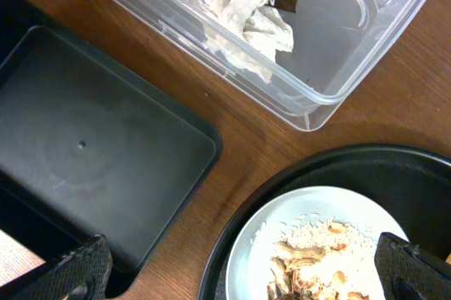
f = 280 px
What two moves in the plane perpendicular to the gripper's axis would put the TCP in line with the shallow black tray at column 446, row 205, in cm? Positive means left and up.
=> -21.5, -10.6
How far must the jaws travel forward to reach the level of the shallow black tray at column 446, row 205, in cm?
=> 16.6
